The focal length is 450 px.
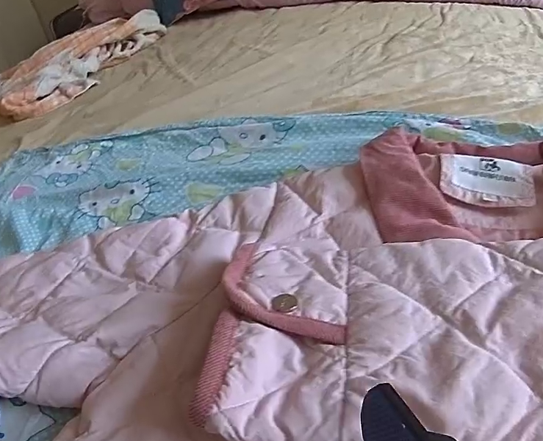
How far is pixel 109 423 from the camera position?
22.7 cm

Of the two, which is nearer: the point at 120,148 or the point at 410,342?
the point at 410,342

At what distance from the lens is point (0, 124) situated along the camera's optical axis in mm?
826

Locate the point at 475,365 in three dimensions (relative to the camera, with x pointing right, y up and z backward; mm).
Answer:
(107, -69, -205)

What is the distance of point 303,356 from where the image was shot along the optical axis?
0.219 m

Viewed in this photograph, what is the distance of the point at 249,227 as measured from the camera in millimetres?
353

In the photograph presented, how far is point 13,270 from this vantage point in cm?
36.2

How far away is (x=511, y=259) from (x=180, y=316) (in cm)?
22.3

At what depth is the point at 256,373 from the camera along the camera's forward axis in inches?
8.44

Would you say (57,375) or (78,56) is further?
(78,56)

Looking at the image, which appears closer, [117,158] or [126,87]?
[117,158]

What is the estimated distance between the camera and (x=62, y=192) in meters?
0.522

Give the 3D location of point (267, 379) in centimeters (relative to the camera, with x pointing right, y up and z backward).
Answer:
(0.0, -7.7, -21.1)

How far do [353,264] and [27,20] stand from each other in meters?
2.719

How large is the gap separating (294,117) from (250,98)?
0.417 ft

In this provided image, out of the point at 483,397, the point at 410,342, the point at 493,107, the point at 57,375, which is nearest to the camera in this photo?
the point at 483,397

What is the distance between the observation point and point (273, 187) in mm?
396

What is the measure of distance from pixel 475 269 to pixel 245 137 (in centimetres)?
33.1

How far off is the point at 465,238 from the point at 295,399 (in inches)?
7.22

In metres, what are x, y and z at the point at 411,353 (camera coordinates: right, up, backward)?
(0.074, -0.066, -0.218)

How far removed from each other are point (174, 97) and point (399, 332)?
58.3 centimetres

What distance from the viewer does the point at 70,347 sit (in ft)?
0.880

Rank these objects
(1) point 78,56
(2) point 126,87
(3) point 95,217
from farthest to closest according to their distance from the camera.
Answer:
(1) point 78,56
(2) point 126,87
(3) point 95,217
